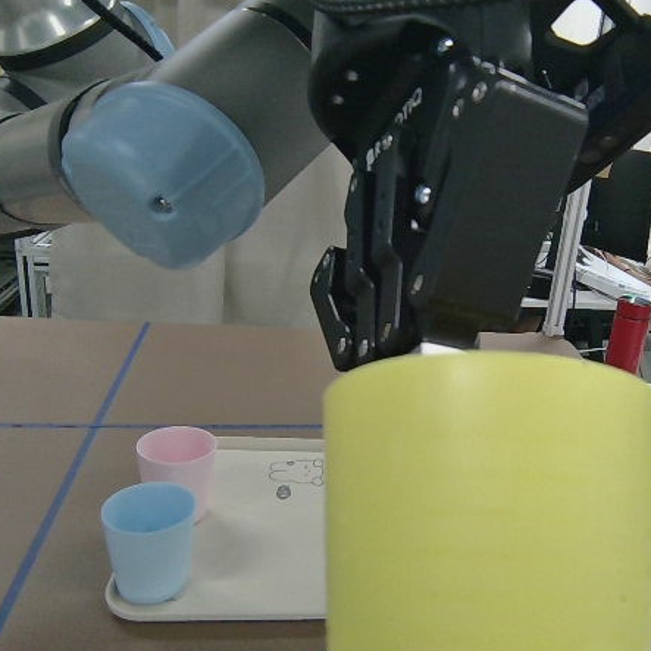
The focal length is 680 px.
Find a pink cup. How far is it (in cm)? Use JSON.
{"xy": [177, 453], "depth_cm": 73.1}
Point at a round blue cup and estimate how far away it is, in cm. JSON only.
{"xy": [147, 518], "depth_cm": 61.7}
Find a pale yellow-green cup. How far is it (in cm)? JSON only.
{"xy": [495, 478], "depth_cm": 12.8}
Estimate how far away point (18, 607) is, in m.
0.575
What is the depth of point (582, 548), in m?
0.130
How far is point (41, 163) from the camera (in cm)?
35.9
